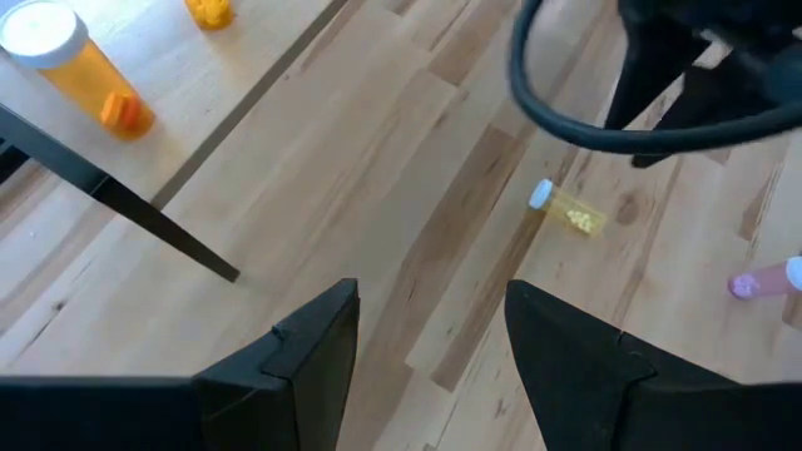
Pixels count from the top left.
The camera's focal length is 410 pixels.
Input: Suppose the yellow bottle at x=549, y=199 and the pinkish bottle at x=775, y=281 swapped spots. In the image, which side of the yellow bottle at x=549, y=199 would the pinkish bottle at x=775, y=281 then be on: left or right?
Output: left
Input: After rotating the frame by 180°, which direction from the white cap at x=43, y=29, left or right, would you look to find the pinkish bottle at x=775, y=281?
Output: left
Input: Suppose the image were accidentally flipped horizontally. Would the yellow bottle at x=549, y=199 then show up to the left or right of the white cap at x=43, y=29?
Output: left
Input: If the yellow bottle at x=549, y=199 is ranked as less distant from the camera than the white cap at x=43, y=29, is that ranking correct or wrong?
Output: wrong
Input: With focus locked on the yellow bottle at x=549, y=199, does the white cap at x=43, y=29 sit in front of the focus or behind the focus?
Output: in front of the focus
